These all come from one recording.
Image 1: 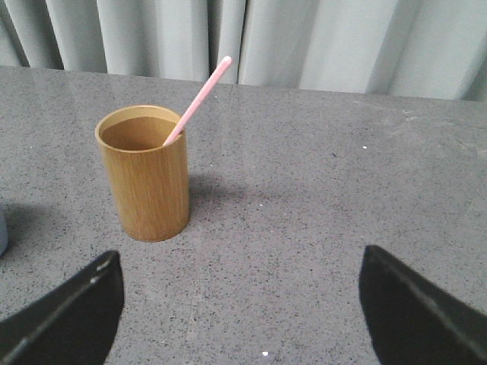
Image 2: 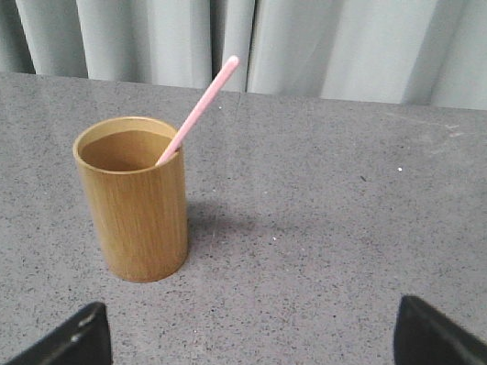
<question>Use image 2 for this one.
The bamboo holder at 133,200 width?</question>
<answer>around 0.08 metres</answer>
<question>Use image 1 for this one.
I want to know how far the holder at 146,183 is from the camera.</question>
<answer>around 0.35 metres</answer>
